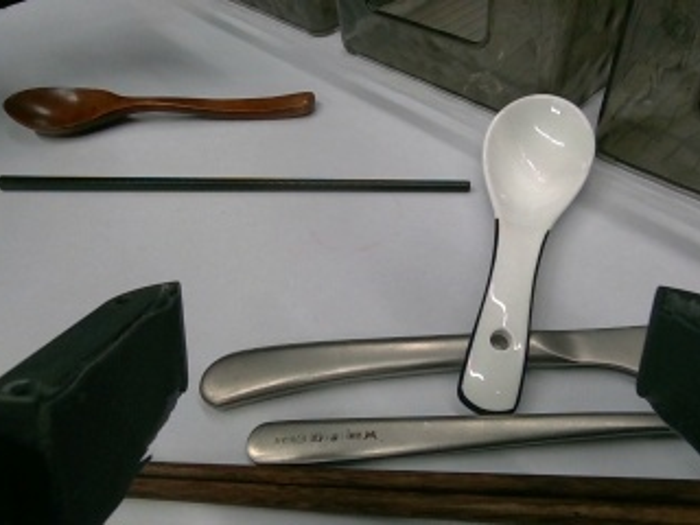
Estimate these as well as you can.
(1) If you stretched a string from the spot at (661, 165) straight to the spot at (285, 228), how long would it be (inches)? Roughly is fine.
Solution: roughly 6 inches
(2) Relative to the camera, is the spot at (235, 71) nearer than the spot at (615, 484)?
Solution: No
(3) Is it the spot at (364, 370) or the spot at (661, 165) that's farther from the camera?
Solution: Looks like the spot at (661, 165).
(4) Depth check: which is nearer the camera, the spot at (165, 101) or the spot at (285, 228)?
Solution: Pretty sure it's the spot at (285, 228).
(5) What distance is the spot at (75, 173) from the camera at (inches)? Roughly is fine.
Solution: Estimated at 10 inches.
